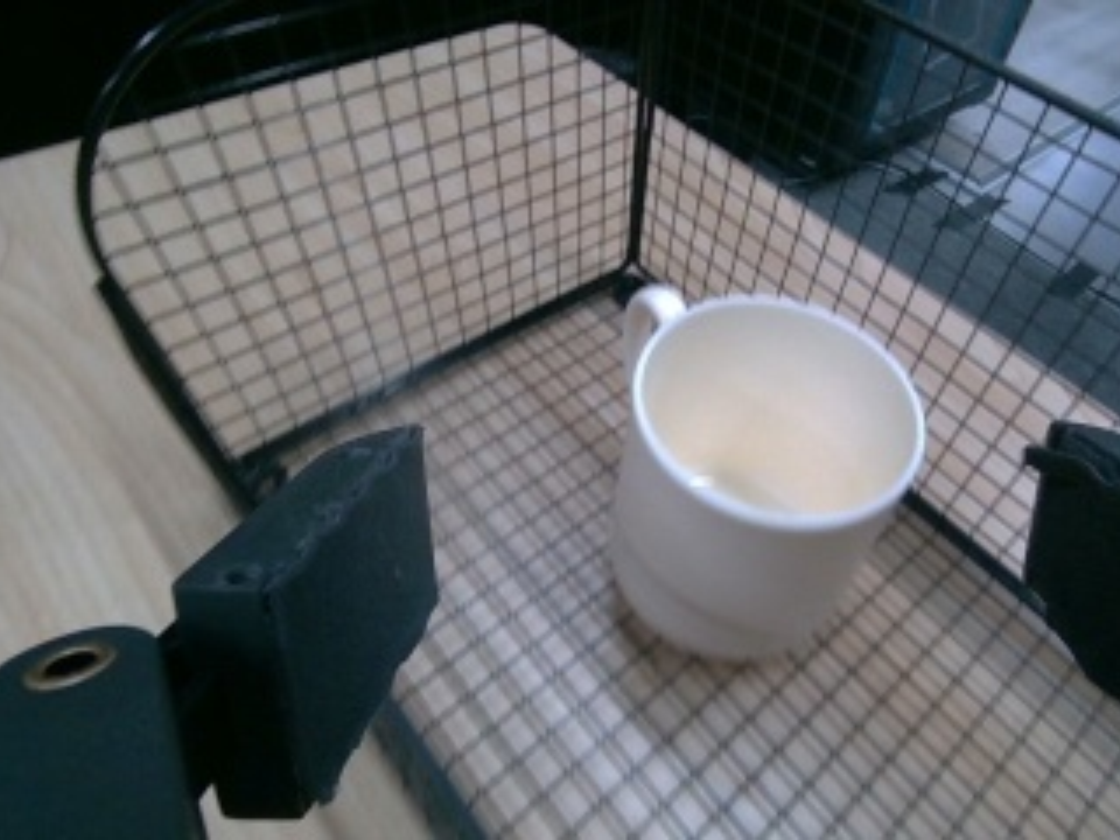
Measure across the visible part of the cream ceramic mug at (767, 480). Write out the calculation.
True span ~ 11.2 cm
Edges: (757, 655), (778, 299)
Span in the image = sqrt((778 - 757)**2 + (655 - 299)**2) = 357 px
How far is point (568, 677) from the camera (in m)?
0.252
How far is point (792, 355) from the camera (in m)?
0.249
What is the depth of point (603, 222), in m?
0.408
